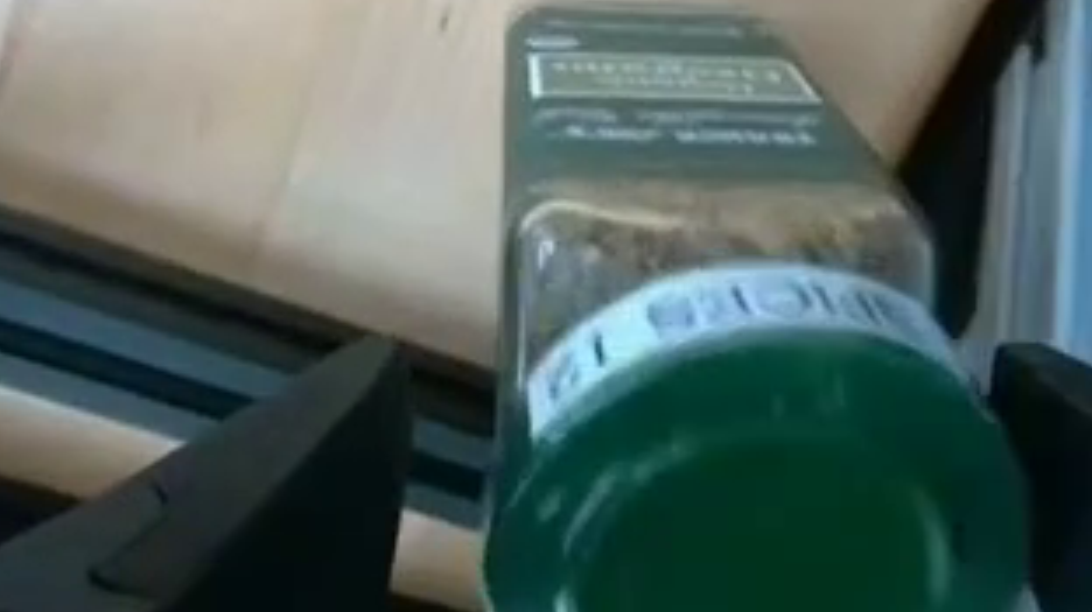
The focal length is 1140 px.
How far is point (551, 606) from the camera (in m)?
0.08
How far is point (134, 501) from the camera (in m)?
0.07
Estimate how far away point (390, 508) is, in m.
0.10
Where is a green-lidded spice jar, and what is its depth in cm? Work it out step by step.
Location: (743, 536)
Edge pixels: (503, 384), (986, 408)
Apparent size = √((986 - 503)² + (408 - 384)²) = 484 px
True size ≈ 3.8 cm
Depth = focal length × true size / apparent size = 1140 × 3.8 / 484 = 9.0 cm
